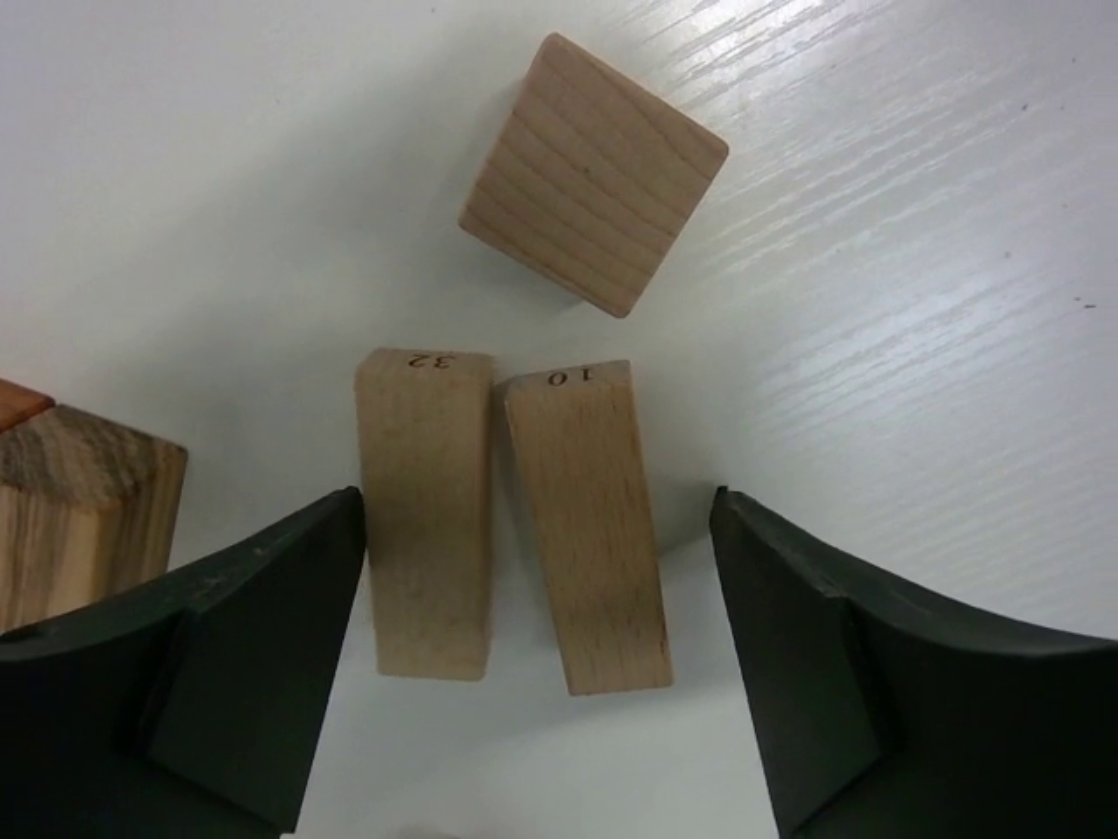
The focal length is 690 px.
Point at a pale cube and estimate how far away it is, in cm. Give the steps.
Position in the image: (594, 172)
Edge pixels: (532, 270), (641, 88)
Apparent size = sqrt((641 - 532)**2 + (270 - 88)**2) = 212 px
Actual size ~ 3.0 cm
Depth = focal length * actual size / apparent size = 690 * 3.0 / 212 = 9.8 cm
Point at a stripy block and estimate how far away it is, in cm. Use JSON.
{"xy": [79, 516], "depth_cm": 12.5}
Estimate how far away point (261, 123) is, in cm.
12.4
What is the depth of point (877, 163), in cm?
12.2
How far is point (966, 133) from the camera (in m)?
0.120
